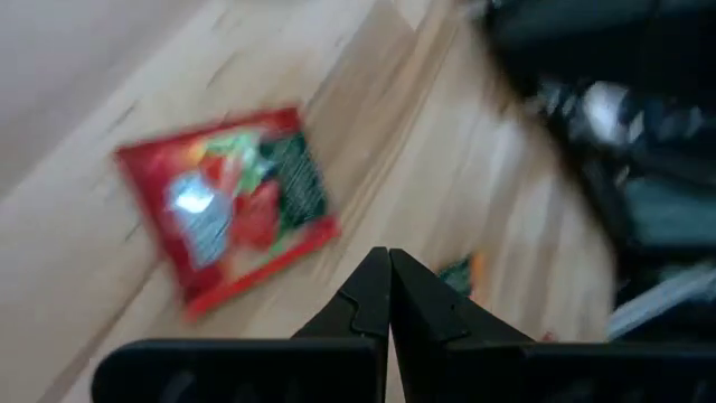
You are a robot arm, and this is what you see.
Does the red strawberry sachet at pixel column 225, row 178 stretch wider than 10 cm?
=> No
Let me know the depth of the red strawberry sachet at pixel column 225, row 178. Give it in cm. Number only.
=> 14.6
